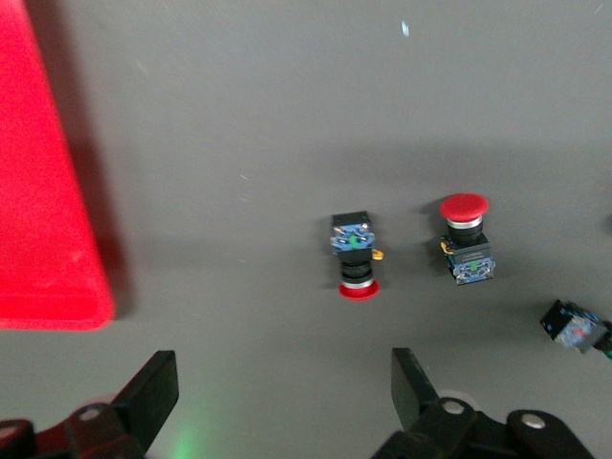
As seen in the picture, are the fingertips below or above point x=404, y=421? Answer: above
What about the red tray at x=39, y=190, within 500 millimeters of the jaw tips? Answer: yes
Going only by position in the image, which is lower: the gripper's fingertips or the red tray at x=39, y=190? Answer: the gripper's fingertips
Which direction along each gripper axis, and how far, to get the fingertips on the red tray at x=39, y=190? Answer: left 242 millimeters, up 86 millimeters, forward 187 millimeters
